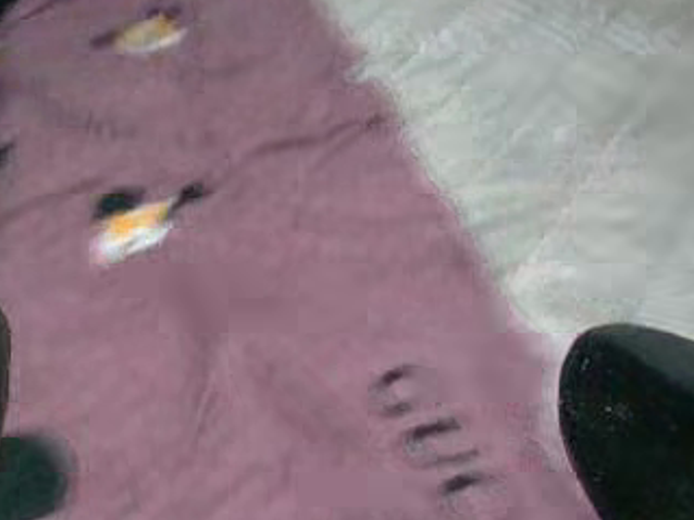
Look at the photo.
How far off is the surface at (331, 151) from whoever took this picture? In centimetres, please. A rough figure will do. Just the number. 84
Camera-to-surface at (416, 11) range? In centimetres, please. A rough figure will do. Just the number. 116
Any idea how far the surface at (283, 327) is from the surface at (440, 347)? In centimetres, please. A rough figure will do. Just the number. 11
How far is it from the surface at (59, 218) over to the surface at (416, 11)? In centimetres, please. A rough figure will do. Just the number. 57
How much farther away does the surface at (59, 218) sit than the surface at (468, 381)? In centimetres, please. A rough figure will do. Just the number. 23
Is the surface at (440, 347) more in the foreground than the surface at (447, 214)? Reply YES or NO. YES
